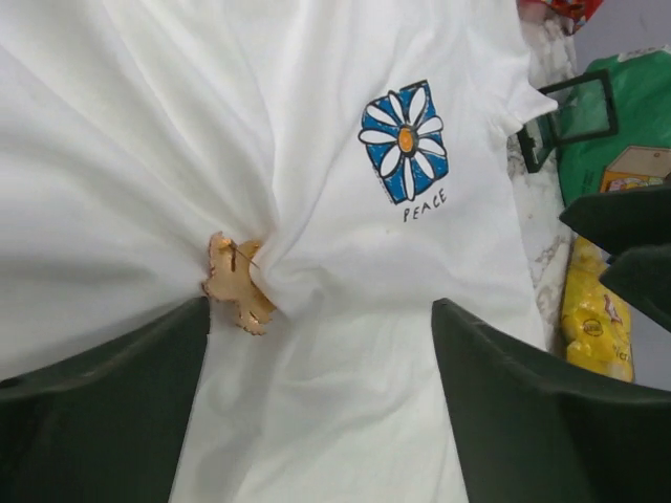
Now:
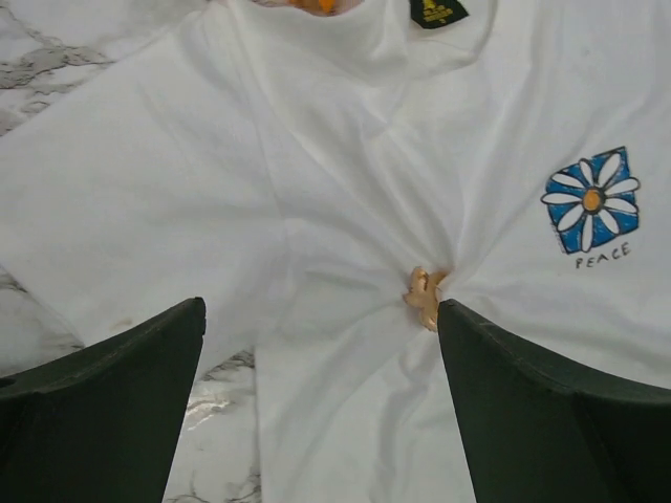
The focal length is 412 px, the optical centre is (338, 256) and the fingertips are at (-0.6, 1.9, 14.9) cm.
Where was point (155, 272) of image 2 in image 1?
out of view
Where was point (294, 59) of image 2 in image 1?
out of view
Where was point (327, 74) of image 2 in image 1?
out of view
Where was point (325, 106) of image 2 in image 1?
out of view
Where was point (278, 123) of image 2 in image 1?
out of view
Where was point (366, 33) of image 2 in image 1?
out of view
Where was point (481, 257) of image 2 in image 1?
[306, 212]
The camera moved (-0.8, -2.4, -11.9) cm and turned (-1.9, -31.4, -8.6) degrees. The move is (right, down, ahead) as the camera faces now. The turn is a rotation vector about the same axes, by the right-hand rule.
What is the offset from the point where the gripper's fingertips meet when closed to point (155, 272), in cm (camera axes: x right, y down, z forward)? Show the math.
Same point in image 1: out of view, so can't triangulate
Depth: about 26.3 cm
Right of the camera = (x - centre x) * depth / focal length = (155 - 338) * 26.3 / 412 = -11.7 cm
Down from the camera = (y - centre y) * depth / focal length = (272 - 256) * 26.3 / 412 = 1.0 cm
From the fingertips = (right, down, depth) - fingertips = (-11.7, 1.0, 26.3) - (-0.6, 1.9, 14.9) = (-11.1, -0.9, 11.4) cm
Between the fingers? no
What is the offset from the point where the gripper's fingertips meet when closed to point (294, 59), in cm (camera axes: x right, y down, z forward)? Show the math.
Same point in image 1: out of view, so can't triangulate
Depth: about 25.7 cm
Right of the camera = (x - centre x) * depth / focal length = (294 - 338) * 25.7 / 412 = -2.7 cm
Down from the camera = (y - centre y) * depth / focal length = (59 - 256) * 25.7 / 412 = -12.3 cm
From the fingertips = (right, down, depth) - fingertips = (-2.7, -12.3, 25.7) - (-0.6, 1.9, 14.9) = (-2.1, -14.2, 10.8) cm
Between the fingers? no
